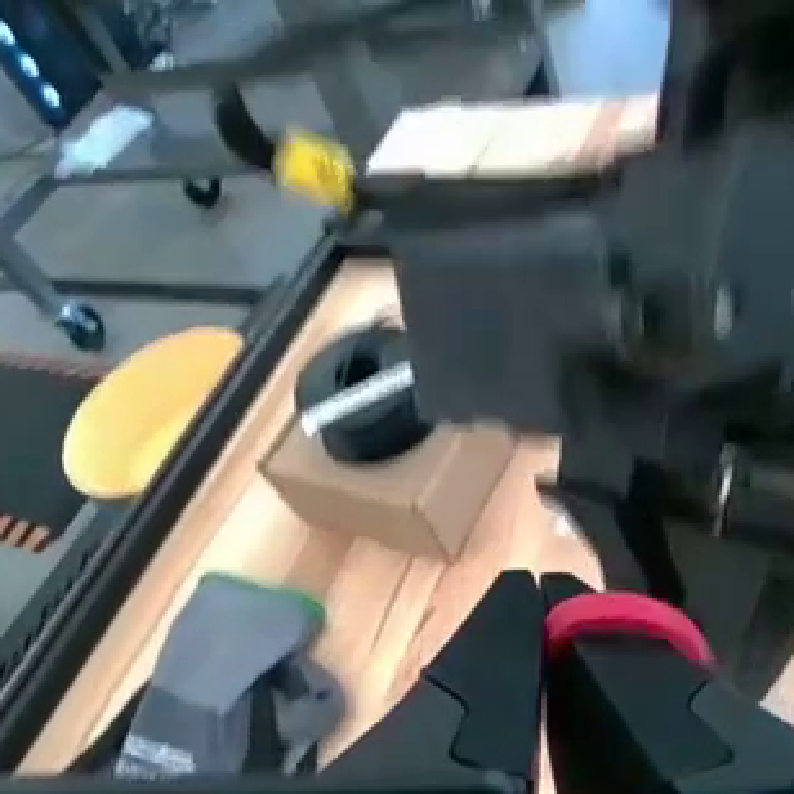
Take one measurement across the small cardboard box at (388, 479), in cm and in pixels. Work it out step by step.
Real span: about 11.6 cm
Edges: (267, 457), (485, 497)
Span in pixels = sqrt((485 - 267)^2 + (497 - 457)^2) = 222 px
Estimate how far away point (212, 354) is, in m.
0.679
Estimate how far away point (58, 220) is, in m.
2.764
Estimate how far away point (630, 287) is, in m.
0.117
